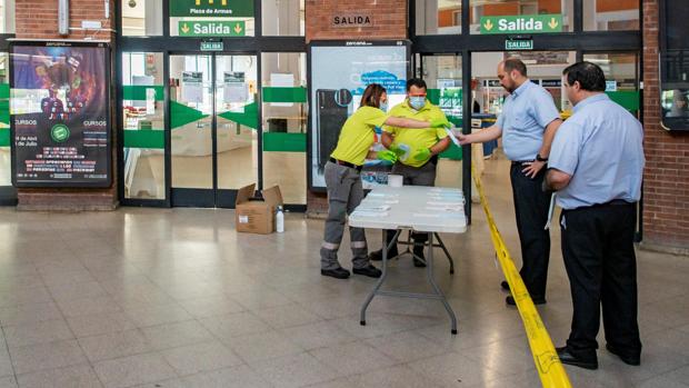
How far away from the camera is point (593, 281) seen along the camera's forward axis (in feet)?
13.6

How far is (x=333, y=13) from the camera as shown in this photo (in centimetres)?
902

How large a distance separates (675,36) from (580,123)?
3.82m

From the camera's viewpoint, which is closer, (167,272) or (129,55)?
(167,272)

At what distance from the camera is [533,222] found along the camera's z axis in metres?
5.42

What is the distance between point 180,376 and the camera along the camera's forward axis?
4.07 meters

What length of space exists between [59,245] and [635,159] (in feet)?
18.9

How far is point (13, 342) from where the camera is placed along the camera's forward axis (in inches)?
181

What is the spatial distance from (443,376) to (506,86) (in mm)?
2384

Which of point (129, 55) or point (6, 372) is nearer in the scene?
point (6, 372)

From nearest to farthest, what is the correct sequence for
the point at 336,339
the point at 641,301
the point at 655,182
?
the point at 336,339
the point at 641,301
the point at 655,182

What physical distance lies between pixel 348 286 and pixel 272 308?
835mm

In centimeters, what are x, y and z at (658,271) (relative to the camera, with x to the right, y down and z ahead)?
(277, 69, 658)

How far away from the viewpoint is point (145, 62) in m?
10.0

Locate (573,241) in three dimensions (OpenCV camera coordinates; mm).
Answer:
(1279, 266, 4156)

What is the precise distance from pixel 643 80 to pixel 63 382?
6.09 m

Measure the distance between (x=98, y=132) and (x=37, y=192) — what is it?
1151 millimetres

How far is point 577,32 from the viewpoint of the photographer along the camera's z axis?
8422mm

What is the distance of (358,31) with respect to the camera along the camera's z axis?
895 centimetres

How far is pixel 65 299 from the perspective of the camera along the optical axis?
18.4 feet

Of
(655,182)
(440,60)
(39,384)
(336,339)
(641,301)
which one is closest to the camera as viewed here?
(39,384)

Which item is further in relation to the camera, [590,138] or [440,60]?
[440,60]

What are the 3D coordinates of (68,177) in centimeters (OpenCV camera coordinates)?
(-363, -22, 979)
